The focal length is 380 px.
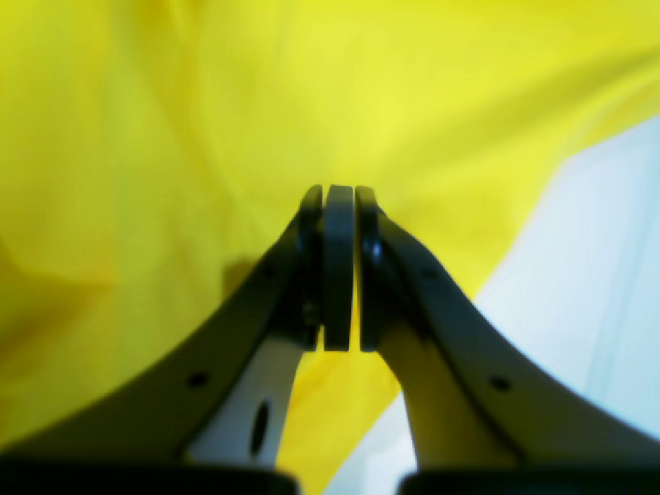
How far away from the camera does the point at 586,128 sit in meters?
0.149

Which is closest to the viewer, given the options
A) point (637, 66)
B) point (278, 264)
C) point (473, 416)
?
point (473, 416)

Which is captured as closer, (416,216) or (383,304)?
(383,304)

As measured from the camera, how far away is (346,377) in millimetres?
154

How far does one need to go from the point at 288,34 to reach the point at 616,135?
5.53 inches

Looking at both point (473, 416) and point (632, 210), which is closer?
point (473, 416)

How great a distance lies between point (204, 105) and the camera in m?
0.155

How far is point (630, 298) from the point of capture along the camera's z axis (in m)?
0.153

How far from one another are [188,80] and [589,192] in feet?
0.561

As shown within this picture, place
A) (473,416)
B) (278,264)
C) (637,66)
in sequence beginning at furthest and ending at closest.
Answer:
(637,66) > (278,264) > (473,416)

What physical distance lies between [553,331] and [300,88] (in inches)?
5.74

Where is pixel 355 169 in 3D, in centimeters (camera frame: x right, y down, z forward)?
(1.1, -3.1, 15.1)

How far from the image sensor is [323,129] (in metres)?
0.154

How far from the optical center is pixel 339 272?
90 mm

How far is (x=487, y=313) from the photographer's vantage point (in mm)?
153

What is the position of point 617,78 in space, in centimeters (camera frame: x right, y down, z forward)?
(11.8, -6.9, 14.8)

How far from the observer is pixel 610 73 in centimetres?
14.8

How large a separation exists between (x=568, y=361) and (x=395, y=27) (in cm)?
15.7

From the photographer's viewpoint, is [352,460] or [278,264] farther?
[352,460]

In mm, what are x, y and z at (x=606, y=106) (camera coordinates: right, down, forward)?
(113, -57, 148)

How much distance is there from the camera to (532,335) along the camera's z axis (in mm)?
153

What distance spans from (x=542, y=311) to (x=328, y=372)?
0.093 metres

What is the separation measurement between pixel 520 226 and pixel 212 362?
13.5cm
